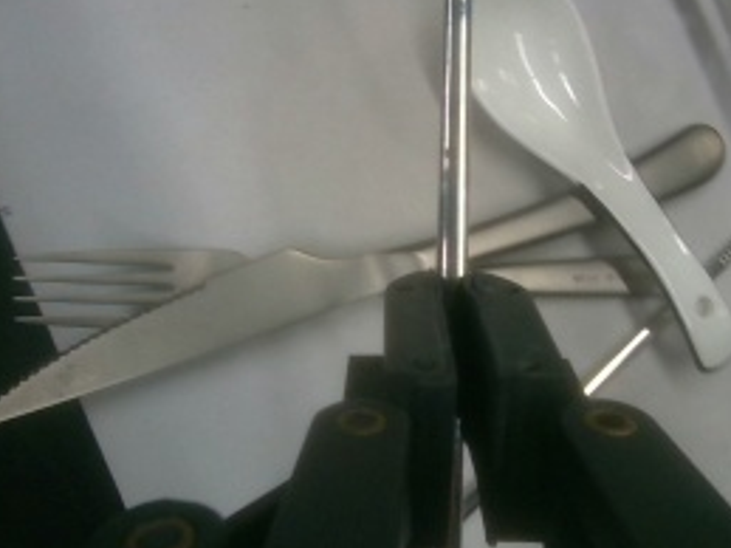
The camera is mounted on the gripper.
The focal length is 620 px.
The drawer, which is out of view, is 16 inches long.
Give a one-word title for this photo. Cutlery
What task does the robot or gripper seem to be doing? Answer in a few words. Picking up utensils
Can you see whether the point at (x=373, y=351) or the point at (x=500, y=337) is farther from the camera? the point at (x=373, y=351)
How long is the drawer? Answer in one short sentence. The drawer is 16 inches long.
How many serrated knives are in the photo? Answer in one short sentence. There is one serrated knife.
